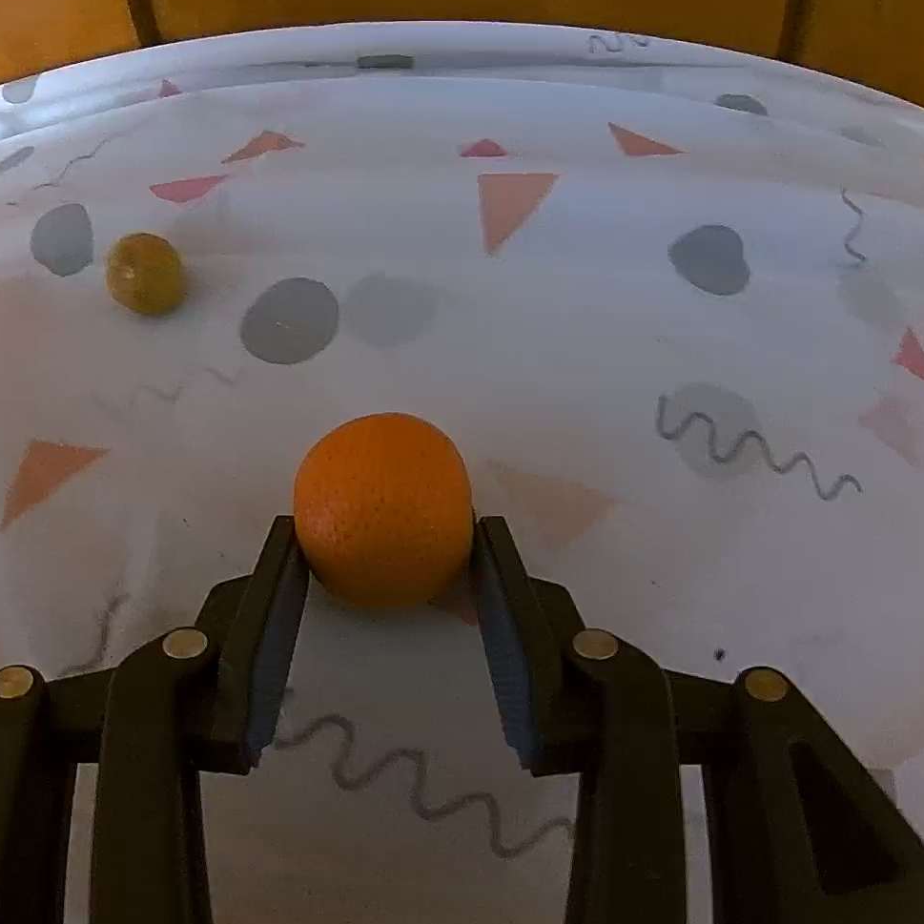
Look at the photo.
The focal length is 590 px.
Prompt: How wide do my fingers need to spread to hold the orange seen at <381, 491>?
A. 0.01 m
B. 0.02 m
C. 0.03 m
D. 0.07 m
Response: C

